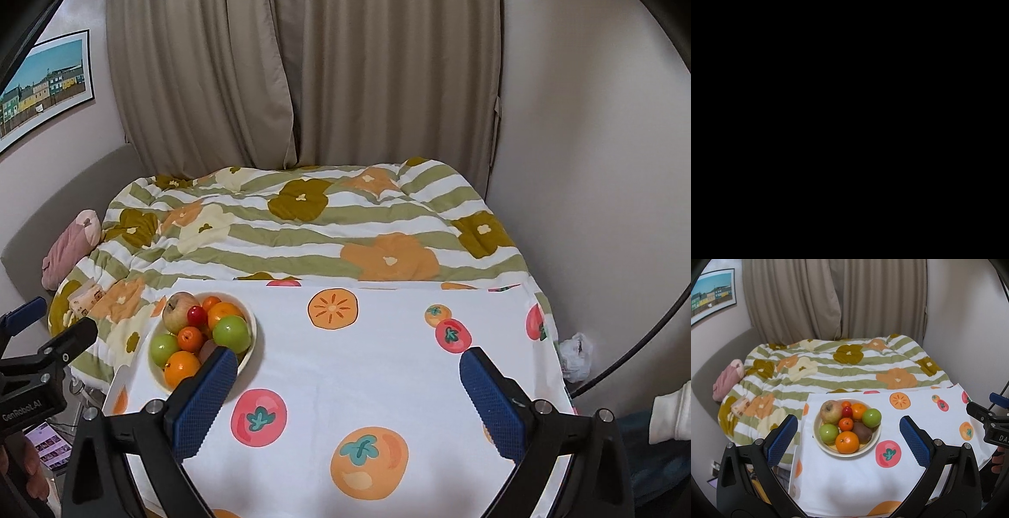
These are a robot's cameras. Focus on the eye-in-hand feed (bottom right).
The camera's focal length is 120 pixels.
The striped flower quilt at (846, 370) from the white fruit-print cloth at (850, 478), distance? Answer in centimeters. Roughly 72.5 cm in a straight line.
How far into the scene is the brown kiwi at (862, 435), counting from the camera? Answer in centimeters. Looks like 29.7 cm.
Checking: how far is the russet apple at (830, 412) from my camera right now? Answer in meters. About 0.331 m from the camera.
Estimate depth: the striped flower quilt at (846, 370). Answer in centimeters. Looks like 88.7 cm.
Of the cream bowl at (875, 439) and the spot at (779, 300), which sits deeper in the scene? the spot at (779, 300)
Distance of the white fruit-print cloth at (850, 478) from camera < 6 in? nope
